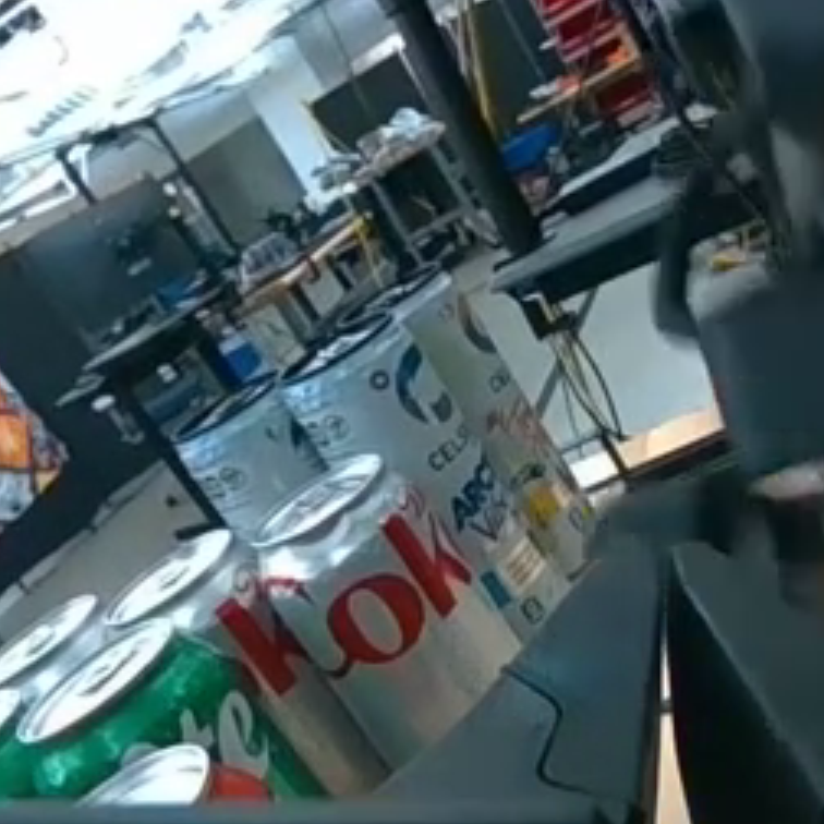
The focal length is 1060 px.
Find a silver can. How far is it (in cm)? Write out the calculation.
Position in the image: (400, 629)
Edges: (311, 659), (458, 550)
Span in pixels = √((458 - 311)² + (659 - 550)²) = 183 px
Actual span ≈ 6.2 cm
Depth = focal length × actual span / span in pixels = 1060 × 6.2 / 183 = 35.9 cm
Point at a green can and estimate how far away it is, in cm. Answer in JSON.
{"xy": [152, 698], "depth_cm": 31.0}
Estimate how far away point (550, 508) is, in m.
0.487
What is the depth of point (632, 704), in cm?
6.9
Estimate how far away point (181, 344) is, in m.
4.302
